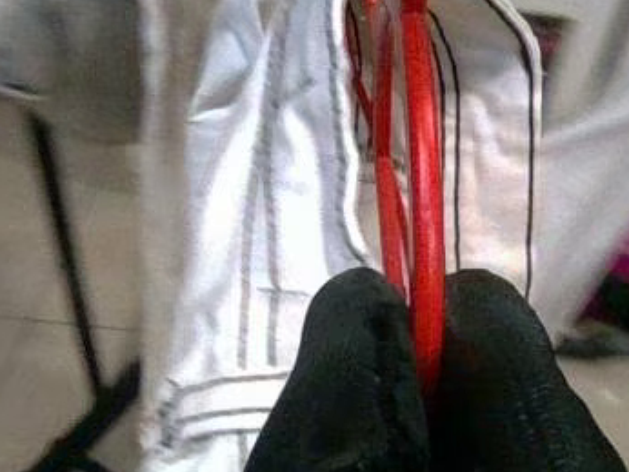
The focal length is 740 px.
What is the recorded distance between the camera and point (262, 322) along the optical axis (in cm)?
13.5

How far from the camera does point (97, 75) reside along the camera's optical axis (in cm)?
44.2

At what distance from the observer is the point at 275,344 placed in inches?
5.19

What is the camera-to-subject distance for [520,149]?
160 mm

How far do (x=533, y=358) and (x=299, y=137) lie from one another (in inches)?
3.39

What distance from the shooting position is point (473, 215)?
0.161 meters

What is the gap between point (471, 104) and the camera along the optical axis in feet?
0.518

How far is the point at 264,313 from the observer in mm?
135

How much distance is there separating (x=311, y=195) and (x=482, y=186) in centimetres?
4.2

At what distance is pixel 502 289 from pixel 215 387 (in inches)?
2.53

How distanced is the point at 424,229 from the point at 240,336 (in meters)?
0.058

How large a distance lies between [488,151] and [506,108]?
0.40 inches

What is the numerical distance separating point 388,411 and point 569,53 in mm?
1097

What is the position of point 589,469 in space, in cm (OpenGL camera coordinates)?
(2.3, -2.0, -6.0)

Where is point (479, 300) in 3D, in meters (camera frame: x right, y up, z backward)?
(0.019, -0.007, -0.082)

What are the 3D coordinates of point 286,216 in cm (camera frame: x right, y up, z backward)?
(-0.5, 0.4, -14.1)

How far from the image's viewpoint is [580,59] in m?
1.063

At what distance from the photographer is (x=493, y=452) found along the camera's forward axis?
0.208ft
